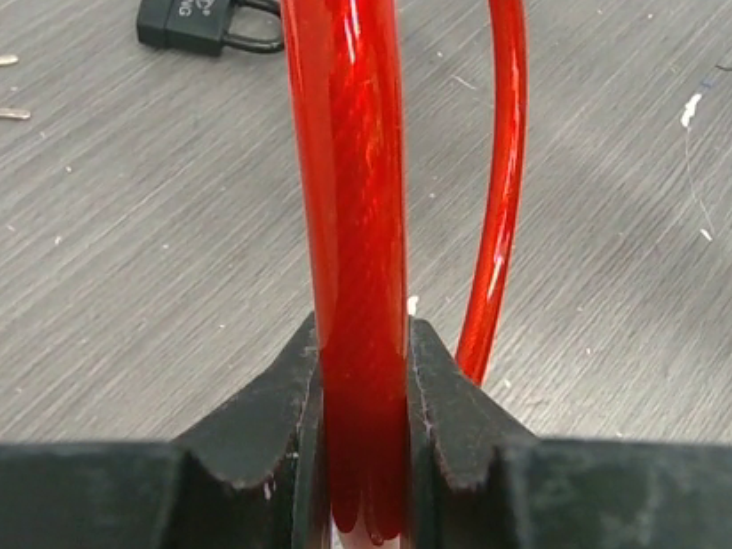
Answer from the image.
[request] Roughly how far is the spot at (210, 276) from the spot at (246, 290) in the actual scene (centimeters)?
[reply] Around 2.0 centimeters, point to point.
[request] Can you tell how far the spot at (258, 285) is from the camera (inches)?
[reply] It's roughly 14.2 inches from the lens.
